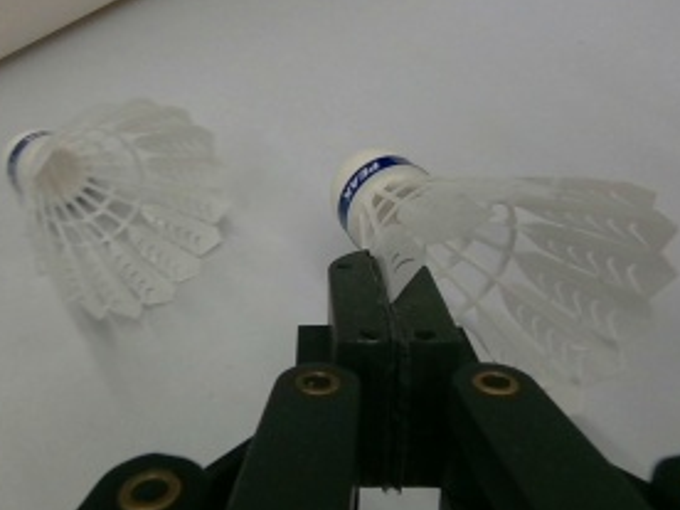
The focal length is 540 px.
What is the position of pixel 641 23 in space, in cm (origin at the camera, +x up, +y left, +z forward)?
(9.7, -12.6, 22.6)

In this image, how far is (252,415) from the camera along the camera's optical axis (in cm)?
15.0

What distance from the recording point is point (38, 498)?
141 millimetres

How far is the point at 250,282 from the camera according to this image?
0.173 meters

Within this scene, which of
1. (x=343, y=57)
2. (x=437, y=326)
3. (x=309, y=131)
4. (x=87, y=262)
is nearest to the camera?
(x=437, y=326)

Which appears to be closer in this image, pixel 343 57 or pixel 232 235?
pixel 232 235

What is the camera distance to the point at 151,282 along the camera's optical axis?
0.175 metres

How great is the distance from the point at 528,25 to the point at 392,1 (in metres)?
0.061

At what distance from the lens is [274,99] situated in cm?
21.8

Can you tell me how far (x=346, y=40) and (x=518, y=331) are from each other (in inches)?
6.23

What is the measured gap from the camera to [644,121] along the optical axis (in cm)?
19.7

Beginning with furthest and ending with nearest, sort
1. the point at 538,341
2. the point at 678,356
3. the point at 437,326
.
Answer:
the point at 678,356, the point at 538,341, the point at 437,326

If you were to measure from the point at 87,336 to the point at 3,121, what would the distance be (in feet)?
0.387

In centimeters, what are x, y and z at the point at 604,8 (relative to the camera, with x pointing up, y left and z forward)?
(10.6, -11.4, 23.3)

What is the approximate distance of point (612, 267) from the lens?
5.18 inches

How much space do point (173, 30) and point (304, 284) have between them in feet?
0.501

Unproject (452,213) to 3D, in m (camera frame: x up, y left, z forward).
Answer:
(0.009, -0.025, 0.120)

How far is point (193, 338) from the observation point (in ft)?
0.537

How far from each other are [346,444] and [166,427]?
106 millimetres

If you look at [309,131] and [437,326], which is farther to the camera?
[309,131]

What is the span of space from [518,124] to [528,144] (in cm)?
1.0

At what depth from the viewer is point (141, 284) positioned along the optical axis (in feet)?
0.574

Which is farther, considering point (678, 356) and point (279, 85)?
point (279, 85)
